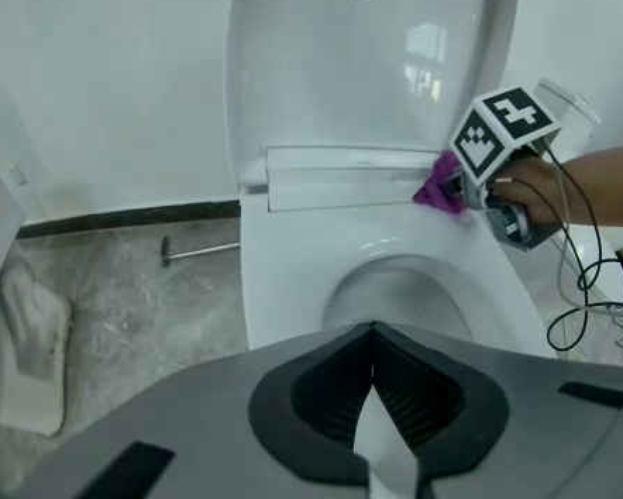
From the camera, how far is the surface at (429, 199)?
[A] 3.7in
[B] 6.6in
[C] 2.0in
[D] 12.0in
D
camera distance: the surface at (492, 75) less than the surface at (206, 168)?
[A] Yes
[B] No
A
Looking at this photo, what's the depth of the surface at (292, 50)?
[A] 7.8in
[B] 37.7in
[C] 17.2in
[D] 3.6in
A
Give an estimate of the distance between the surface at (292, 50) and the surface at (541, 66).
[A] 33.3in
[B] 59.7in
A
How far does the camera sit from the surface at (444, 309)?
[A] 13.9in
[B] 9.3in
A
